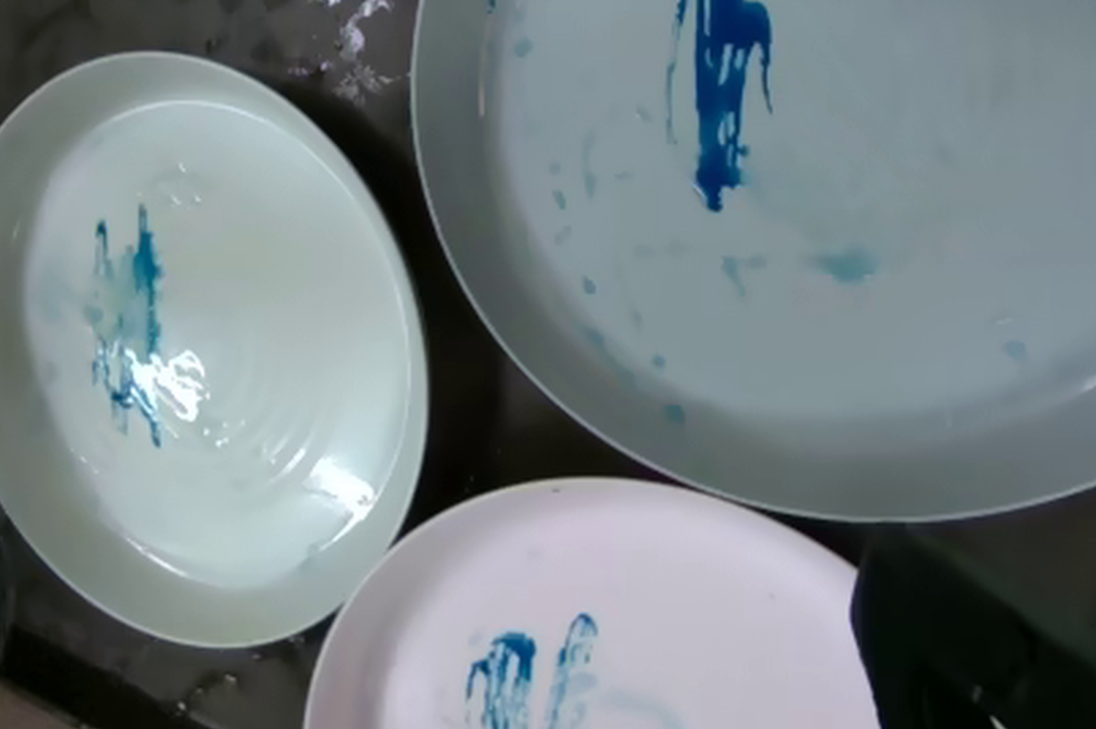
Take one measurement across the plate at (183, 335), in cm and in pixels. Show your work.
Physical size ≈ 18.5 cm
Opposite edges: (90, 63), (281, 636)
Size in the image = sqrt((281 - 90)^2 + (636 - 63)^2) = 604 px
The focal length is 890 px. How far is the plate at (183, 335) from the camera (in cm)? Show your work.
Distance from the camera = focal length * physical size / size in the image = 890 * 18.5 / 604 = 27.3 cm
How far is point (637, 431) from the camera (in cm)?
21.9
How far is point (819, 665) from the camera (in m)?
0.216
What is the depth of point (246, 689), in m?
0.298
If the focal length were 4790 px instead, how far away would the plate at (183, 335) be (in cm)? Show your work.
Distance from the camera = focal length * physical size / size in the image = 4790 * 18.5 / 604 = 146.7 cm
